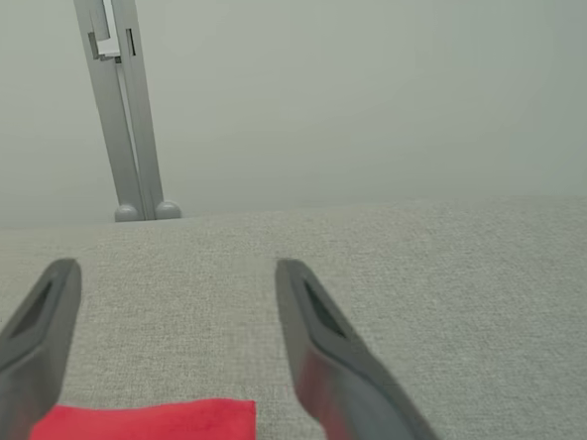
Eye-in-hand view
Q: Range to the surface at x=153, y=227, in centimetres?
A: 43.8 centimetres
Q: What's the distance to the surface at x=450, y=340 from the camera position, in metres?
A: 0.324 metres
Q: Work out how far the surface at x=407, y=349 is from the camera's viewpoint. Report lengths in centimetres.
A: 31.4 centimetres
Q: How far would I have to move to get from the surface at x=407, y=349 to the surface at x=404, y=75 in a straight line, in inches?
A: 18.5 inches
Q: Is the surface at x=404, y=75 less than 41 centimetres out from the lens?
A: nope
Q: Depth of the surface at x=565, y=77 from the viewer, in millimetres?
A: 725 millimetres
